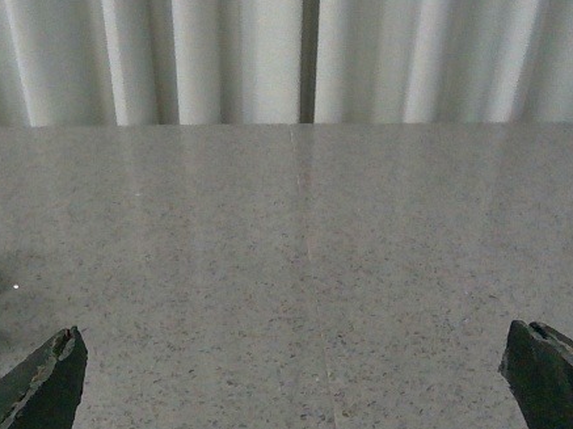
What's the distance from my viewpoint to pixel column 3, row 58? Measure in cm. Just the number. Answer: 65.5
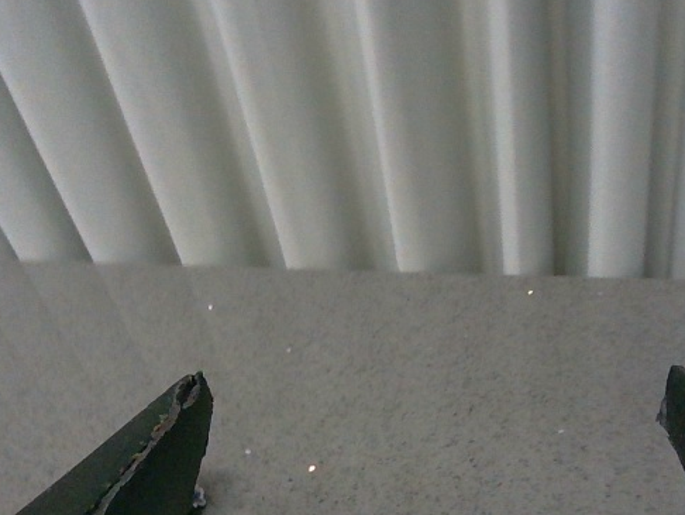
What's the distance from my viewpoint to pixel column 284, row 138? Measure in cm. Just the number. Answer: 60.6
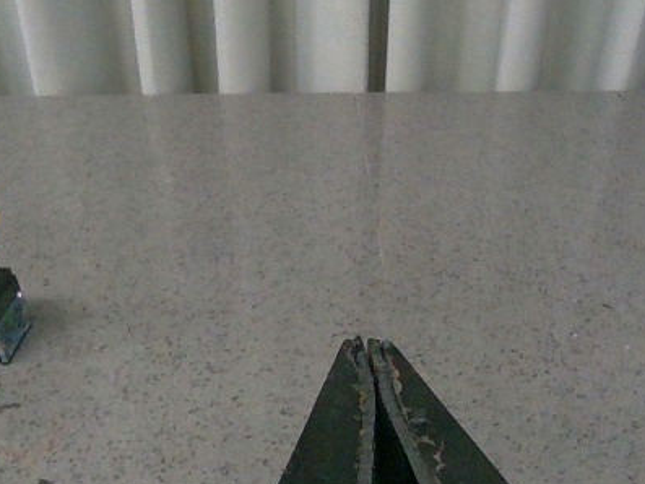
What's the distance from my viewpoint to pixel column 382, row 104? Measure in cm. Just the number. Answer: 64.7
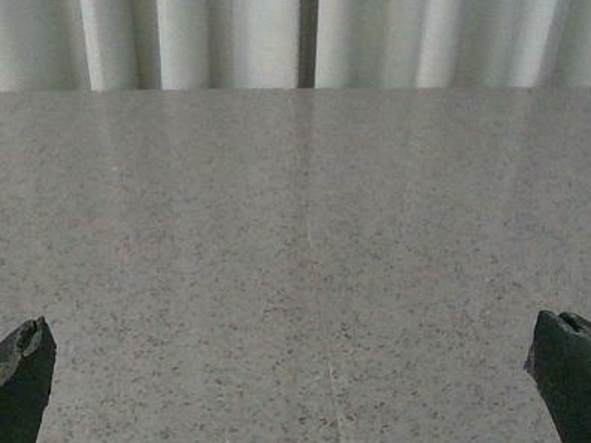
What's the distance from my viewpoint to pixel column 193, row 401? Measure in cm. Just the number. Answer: 28.8
